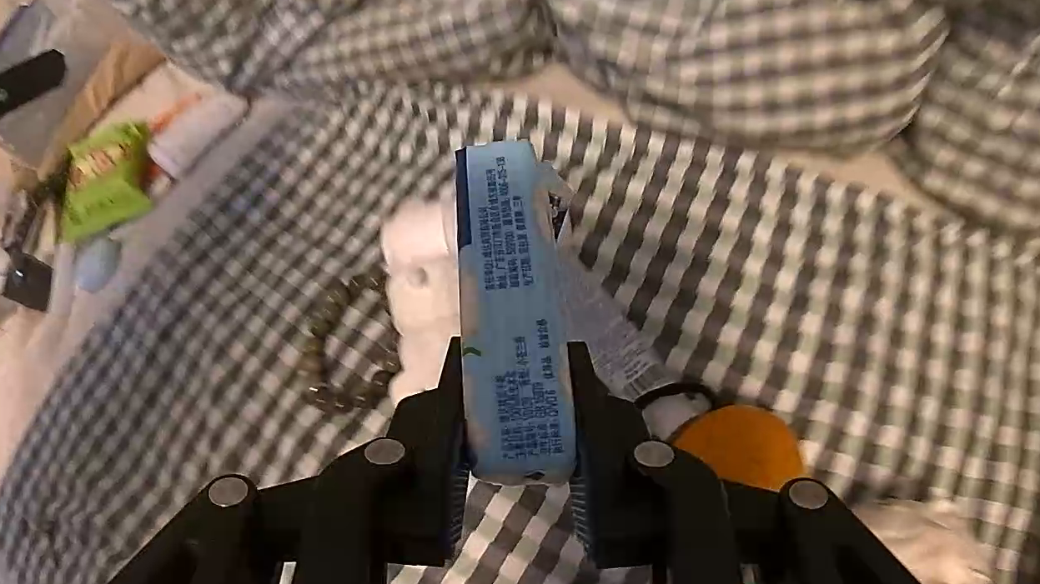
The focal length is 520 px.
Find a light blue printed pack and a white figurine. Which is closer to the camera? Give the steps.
Light blue printed pack: at (510, 263), depth ≈ 10.2 cm
White figurine: at (427, 296), depth ≈ 23.4 cm
Depths: 10.2 < 23.4
Answer: light blue printed pack
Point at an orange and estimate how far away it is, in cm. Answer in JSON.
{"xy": [740, 446], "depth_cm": 16.3}
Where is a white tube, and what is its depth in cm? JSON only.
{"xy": [615, 330], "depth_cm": 23.6}
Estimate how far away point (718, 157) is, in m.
0.28
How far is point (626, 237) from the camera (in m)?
0.27
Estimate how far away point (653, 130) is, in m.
0.31
